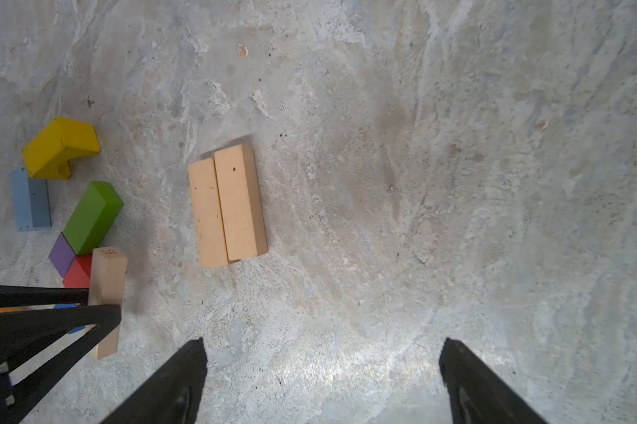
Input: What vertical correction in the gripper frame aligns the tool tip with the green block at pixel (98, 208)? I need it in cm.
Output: The gripper's vertical error to the green block at pixel (98, 208), expressed in its own frame, is 2.4 centimeters down.
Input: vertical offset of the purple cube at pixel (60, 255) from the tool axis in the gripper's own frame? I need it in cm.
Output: The up/down offset of the purple cube at pixel (60, 255) from the tool axis, in the tool frame, is 6.9 centimeters down.
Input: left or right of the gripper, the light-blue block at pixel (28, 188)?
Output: Going by the photo, left.
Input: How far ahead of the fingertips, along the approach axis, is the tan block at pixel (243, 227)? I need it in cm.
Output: The tan block at pixel (243, 227) is 10.1 centimeters ahead.
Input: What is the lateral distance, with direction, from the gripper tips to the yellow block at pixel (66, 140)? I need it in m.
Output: For the yellow block at pixel (66, 140): 0.219 meters to the left.
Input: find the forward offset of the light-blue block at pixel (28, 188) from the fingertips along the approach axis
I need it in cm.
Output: 19.0 centimeters ahead.
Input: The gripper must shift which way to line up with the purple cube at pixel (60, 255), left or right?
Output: Left, as far as I can tell.
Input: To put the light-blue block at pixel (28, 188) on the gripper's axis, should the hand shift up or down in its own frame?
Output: In the gripper frame, the vertical direction toward the light-blue block at pixel (28, 188) is down.
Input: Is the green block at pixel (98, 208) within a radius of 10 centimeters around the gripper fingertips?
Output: No.
